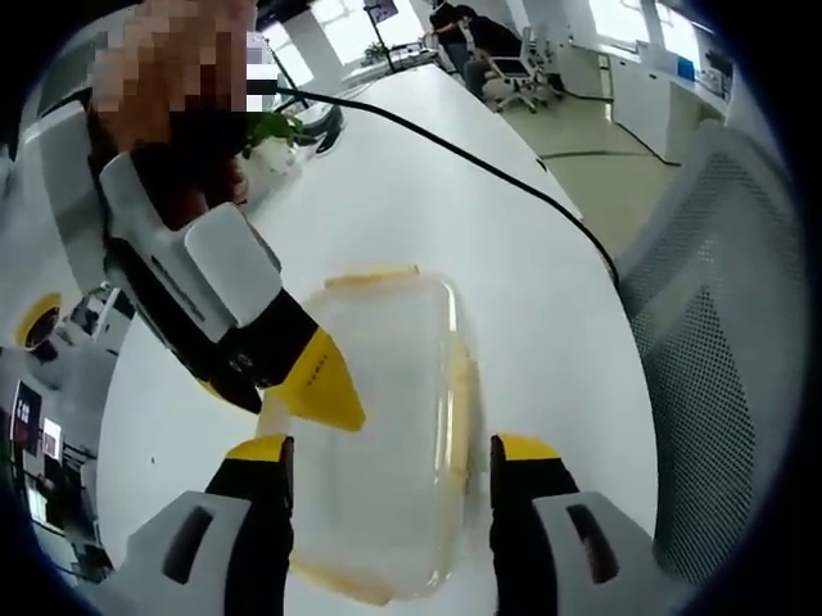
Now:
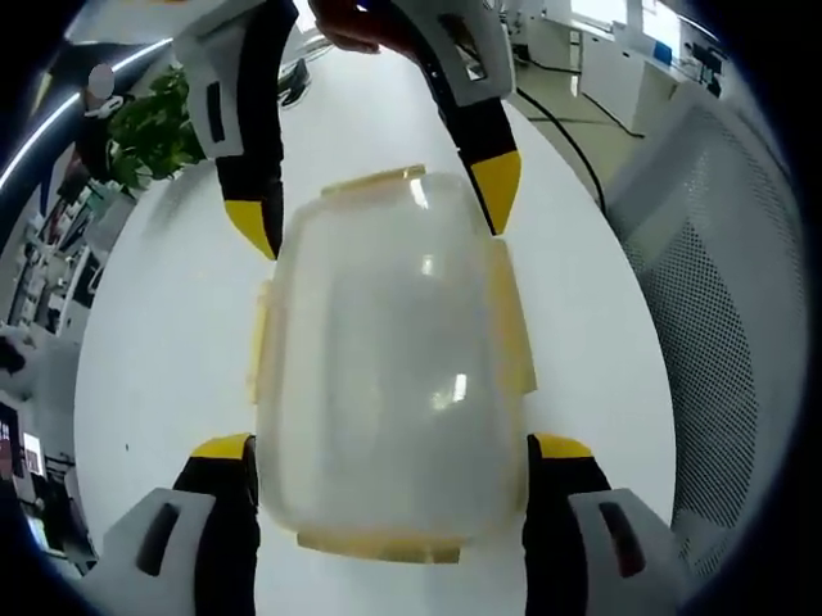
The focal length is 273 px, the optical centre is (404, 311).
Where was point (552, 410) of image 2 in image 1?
hidden
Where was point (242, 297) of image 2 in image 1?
hidden
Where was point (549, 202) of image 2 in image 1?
[557, 277]
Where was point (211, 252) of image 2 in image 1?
hidden
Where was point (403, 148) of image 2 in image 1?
[421, 215]
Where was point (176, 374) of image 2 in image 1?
[206, 409]
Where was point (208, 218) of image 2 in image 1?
hidden
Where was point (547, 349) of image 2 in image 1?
hidden
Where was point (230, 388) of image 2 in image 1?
[251, 432]
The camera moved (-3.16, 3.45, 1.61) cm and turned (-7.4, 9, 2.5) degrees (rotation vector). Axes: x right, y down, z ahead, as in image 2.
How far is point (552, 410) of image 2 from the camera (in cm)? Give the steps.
Same point in image 1: hidden, so can't triangulate
Depth ≈ 14.0 cm
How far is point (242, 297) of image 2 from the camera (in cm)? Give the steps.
Same point in image 1: hidden, so can't triangulate
Depth ≈ 22.9 cm
